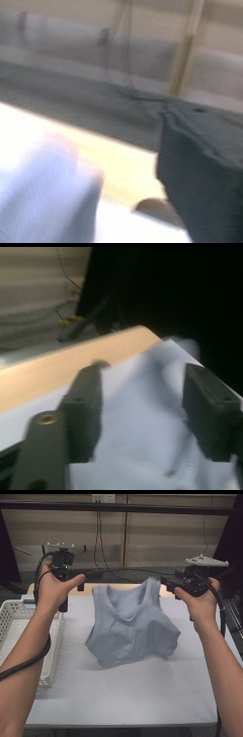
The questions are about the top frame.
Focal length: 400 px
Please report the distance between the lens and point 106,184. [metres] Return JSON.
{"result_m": 0.43}
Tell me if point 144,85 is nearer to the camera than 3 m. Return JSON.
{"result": true}
